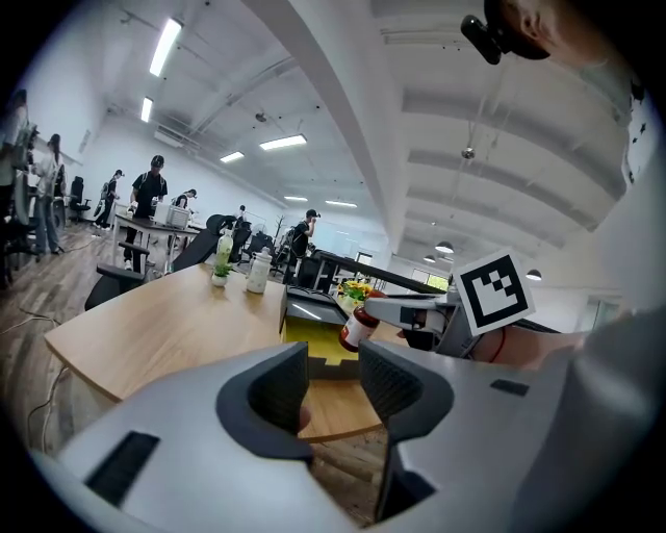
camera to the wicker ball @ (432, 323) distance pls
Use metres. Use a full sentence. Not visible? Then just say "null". null
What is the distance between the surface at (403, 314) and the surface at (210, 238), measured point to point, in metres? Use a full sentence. The surface at (210, 238) lies at a distance from the surface at (403, 314) of about 1.073 meters.
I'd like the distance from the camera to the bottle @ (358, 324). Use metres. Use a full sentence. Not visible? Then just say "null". The estimated depth of the bottle @ (358, 324) from the camera is 0.221 meters.
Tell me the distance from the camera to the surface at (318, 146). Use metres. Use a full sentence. The surface at (318, 146) is at a depth of 3.353 meters.
